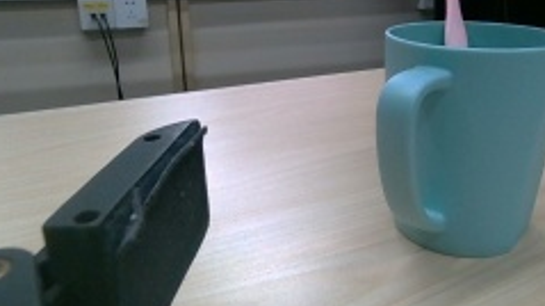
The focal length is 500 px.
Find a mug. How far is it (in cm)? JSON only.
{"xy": [470, 99], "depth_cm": 20.0}
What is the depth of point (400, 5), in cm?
180.3
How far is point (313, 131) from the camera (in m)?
0.401
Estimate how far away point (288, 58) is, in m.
1.637
